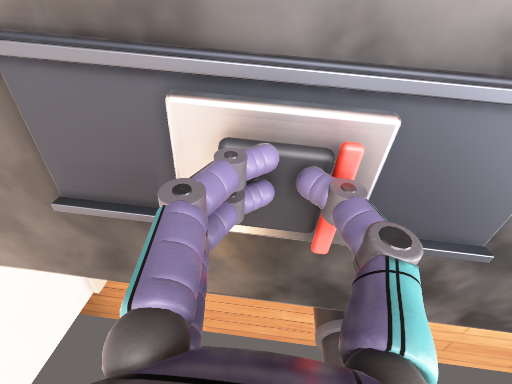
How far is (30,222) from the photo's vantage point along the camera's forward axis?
18.7 cm

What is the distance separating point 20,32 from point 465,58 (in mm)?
184

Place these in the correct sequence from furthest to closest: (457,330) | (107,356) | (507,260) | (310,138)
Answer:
(457,330) → (507,260) → (310,138) → (107,356)

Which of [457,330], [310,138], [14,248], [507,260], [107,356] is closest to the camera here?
[107,356]

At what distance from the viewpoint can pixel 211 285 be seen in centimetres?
21.3

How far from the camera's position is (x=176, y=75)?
108 mm

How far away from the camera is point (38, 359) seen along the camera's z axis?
4.192 ft

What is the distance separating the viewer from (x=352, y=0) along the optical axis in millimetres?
94

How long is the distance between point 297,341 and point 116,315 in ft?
4.91

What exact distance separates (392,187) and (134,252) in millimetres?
185

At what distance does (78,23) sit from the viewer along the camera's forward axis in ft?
0.35

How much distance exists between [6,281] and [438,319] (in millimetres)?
1509

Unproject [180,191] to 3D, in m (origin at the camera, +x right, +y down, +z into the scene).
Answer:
(-0.018, 0.000, 0.061)

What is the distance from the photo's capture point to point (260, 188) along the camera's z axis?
9.3cm

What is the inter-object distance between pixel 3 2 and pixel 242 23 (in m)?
0.10

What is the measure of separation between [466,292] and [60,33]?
0.29 metres

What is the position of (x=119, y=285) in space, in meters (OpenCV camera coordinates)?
(-0.974, 0.667, 1.796)

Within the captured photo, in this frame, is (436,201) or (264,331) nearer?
(436,201)

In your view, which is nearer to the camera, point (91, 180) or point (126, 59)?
point (126, 59)

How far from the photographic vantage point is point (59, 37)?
105 millimetres

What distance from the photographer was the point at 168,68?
9.9cm

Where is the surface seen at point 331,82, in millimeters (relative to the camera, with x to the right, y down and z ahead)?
(29, -42, 97)

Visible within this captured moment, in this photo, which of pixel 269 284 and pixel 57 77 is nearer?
pixel 57 77
